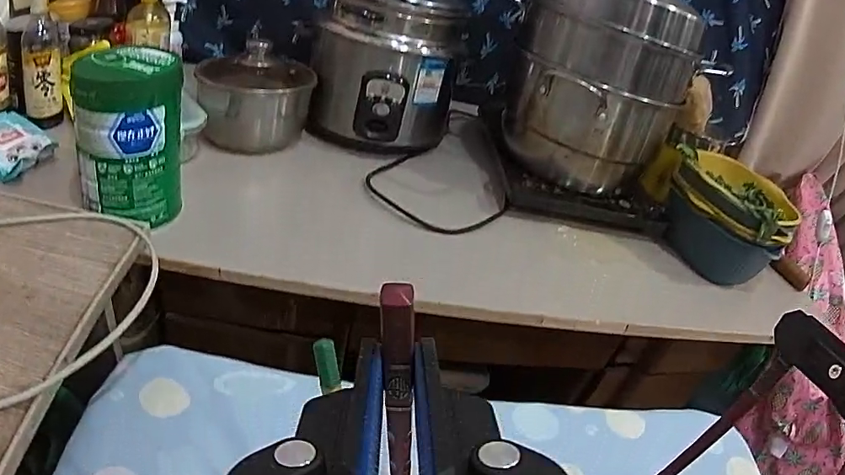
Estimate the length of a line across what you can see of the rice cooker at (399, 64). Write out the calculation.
True size ≈ 22.8 cm
Endpoints: (312, 55), (457, 70)
Size in the image = sqrt((457 - 312)^2 + (70 - 55)^2) = 146 px
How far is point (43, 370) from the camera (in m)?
0.329
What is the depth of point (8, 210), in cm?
47.4
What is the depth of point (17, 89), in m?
0.667
